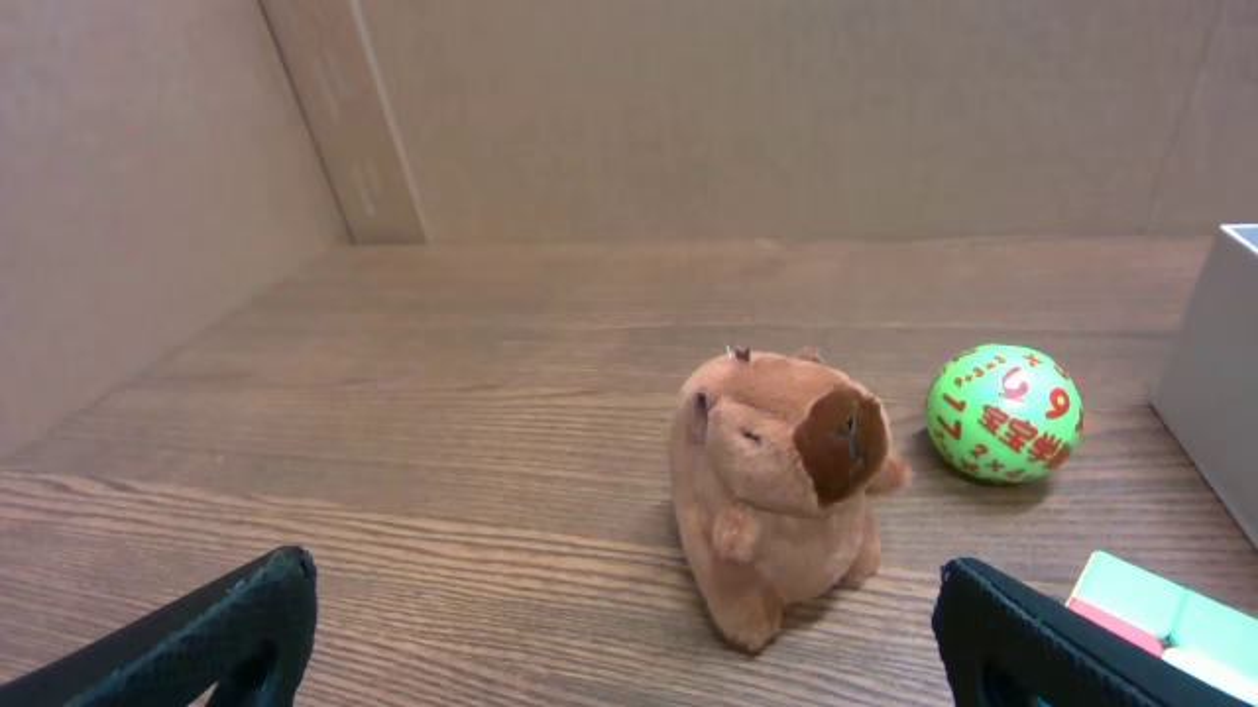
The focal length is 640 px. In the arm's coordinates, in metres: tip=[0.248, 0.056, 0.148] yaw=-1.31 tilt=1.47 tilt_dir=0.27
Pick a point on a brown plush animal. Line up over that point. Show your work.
Brown plush animal: pixel (785, 488)
Where the gripper would land: below the picture
Offset right in the picture: about 0.044 m
Offset up in the picture: about 0.096 m
Picture right, in the arm's axes = (cos(yaw), sin(yaw)) = (cos(-1.31), sin(-1.31)) = (0.258, -0.966)
Picture up, in the arm's axes = (-sin(yaw), cos(yaw)) = (0.966, 0.258)
Move = offset right * picture right + offset up * picture up = 0.044 * (0.258, -0.966) + 0.096 * (0.966, 0.258) = (0.104, -0.018) m
Goal = tip + move = (0.248, 0.056) + (0.104, -0.018) = (0.352, 0.038) m
Length of the move = sqrt(0.104^2 + (-0.018)^2) = 0.106 m
Lined up to begin with (within 0.02 m)? 0.106 >= 0.02, so no
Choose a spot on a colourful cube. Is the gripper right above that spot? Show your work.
Colourful cube: pixel (1178, 613)
Where the gripper would land: below the picture
Offset right in the picture: about 0.158 m
Offset up in the picture: about 0.061 m
Picture right, in the arm's axes = (cos(yaw), sin(yaw)) = (cos(-1.31), sin(-1.31)) = (0.258, -0.966)
Picture up, in the arm's axes = (-sin(yaw), cos(yaw)) = (0.966, 0.258)
Move = offset right * picture right + offset up * picture up = 0.158 * (0.258, -0.966) + 0.061 * (0.966, 0.258) = (0.100, -0.137) m
Goal = tip + move = (0.248, 0.056) + (0.100, -0.137) = (0.348, -0.081) m
Length of the move = sqrt(0.100^2 + (-0.137)^2) = 0.170 m
Lined up (within 0.02 m)? 0.170 >= 0.02, so no
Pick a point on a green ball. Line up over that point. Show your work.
Green ball: pixel (1003, 415)
Where the gripper would land: below the picture
Offset right in the picture: about 0.153 m
Offset up in the picture: about 0.160 m
Picture right, in the arm's axes = (cos(yaw), sin(yaw)) = (cos(-1.31), sin(-1.31)) = (0.258, -0.966)
Picture up, in the arm's axes = (-sin(yaw), cos(yaw)) = (0.966, 0.258)
Move = offset right * picture right + offset up * picture up = 0.153 * (0.258, -0.966) + 0.160 * (0.966, 0.258) = (0.194, -0.107) m
Goal = tip + move = (0.248, 0.056) + (0.194, -0.107) = (0.442, -0.051) m
Length of the move = sqrt(0.194^2 + (-0.107)^2) = 0.222 m
Lined up to begin with (within 0.02 m)? 0.222 >= 0.02, so no
